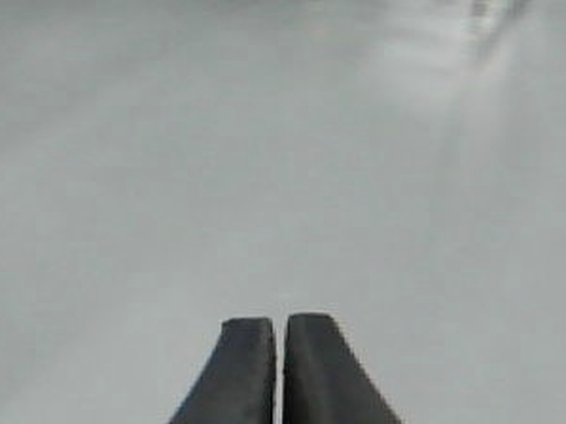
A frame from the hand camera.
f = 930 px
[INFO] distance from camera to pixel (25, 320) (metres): 1.61
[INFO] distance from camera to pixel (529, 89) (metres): 2.40
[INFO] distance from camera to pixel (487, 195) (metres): 1.98
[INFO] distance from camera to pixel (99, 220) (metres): 1.86
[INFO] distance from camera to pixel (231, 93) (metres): 2.33
